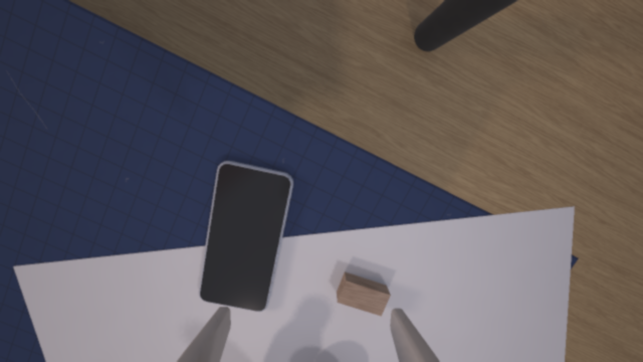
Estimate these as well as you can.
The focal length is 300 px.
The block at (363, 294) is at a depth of 11.6 in.
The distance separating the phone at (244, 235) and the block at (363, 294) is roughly 5.1 in.
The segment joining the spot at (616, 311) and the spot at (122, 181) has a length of 62.4 in.
